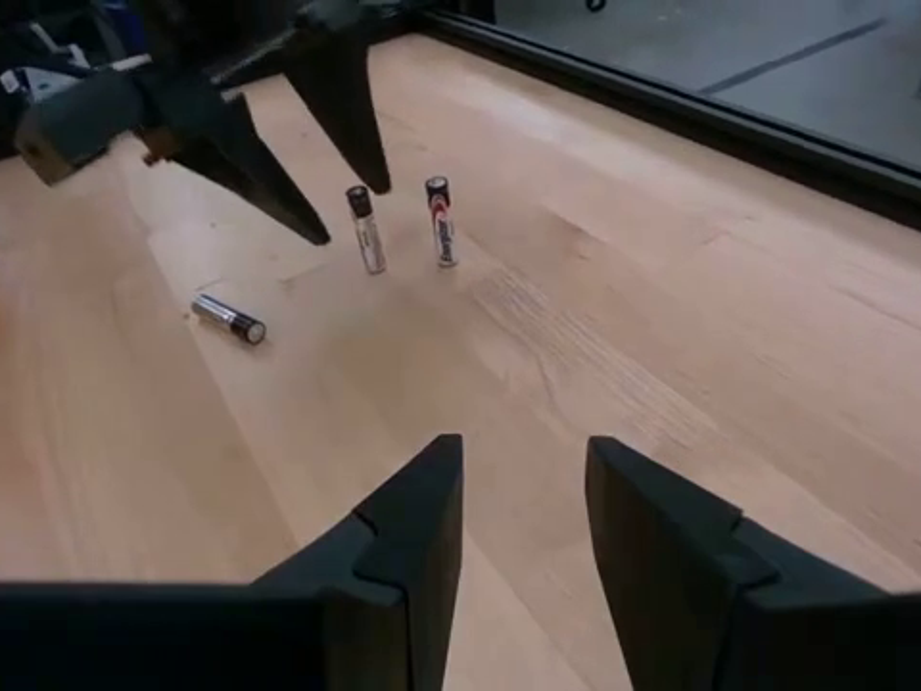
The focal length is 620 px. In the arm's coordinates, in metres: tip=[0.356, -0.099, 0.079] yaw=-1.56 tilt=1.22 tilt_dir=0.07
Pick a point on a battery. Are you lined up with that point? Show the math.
Battery: at (357, 194)
Where the gripper would land, going straight down: (559, 656)
Error right in the picture ≈ -0.068 m
Error up in the picture ≈ 0.184 m
Picture right, in the arm's axes = (cos(yaw), sin(yaw)) = (cos(-1.56), sin(-1.56)) = (0.011, -1.000)
Picture up, in the arm's axes = (-sin(yaw), cos(yaw)) = (1.000, 0.011)
Move = error right × picture right + error up × picture up = -0.068 × (0.011, -1.000) + 0.184 × (1.000, 0.011) = (0.183, 0.070) m
Target = tip + move = (0.356, -0.099) + (0.183, 0.070) = (0.539, -0.029) m
Length of the move = √(0.183² + 0.070²) = 0.196 m
Lined up (within 0.02 m)? 0.196 ≥ 0.02, so no
